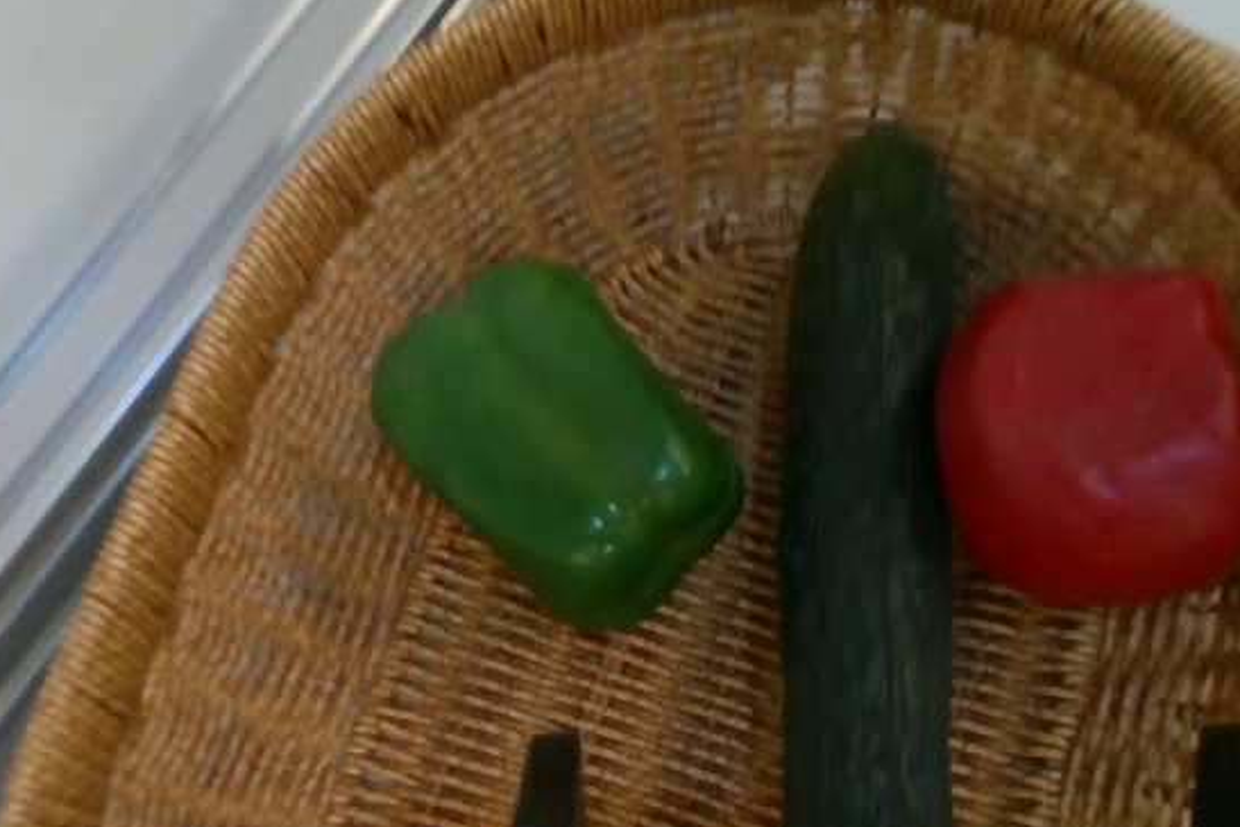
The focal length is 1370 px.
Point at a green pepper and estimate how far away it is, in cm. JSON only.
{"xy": [556, 442], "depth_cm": 30.7}
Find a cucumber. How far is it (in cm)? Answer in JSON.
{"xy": [869, 558], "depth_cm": 30.1}
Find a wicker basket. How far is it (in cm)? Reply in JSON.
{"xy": [241, 626], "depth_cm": 34.3}
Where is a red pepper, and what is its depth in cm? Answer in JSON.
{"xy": [1100, 433], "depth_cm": 28.0}
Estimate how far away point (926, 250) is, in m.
0.332
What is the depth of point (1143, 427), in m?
0.279
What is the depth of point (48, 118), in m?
0.458
